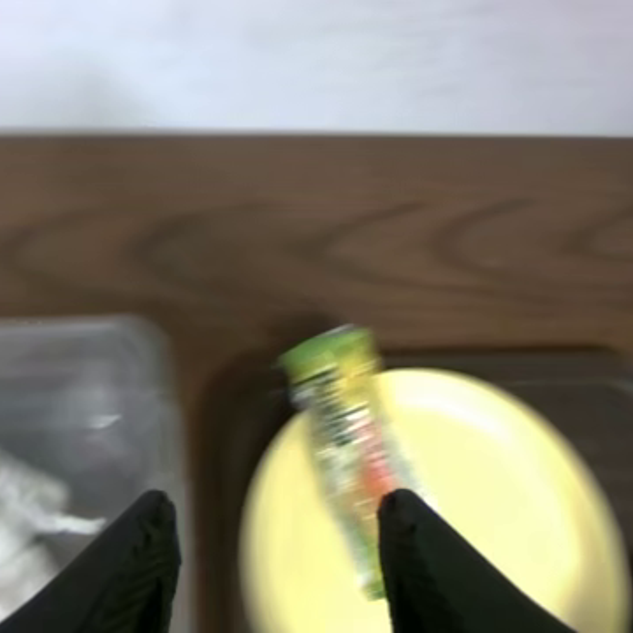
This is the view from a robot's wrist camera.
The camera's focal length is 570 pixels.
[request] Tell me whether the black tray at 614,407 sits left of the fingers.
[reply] no
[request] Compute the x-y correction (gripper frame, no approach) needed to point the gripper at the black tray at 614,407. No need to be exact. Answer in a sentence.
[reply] It's 21 centimetres right and 13 centimetres down in the gripper's frame.
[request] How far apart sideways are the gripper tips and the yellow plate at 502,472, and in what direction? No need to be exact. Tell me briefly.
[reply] 13 centimetres right, roughly.
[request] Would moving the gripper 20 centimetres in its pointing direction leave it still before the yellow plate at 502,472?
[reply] no
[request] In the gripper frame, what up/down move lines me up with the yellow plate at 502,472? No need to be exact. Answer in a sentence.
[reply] It's 14 centimetres down in the gripper's frame.
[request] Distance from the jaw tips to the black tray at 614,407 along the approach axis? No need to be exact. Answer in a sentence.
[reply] I'd say 22 centimetres.
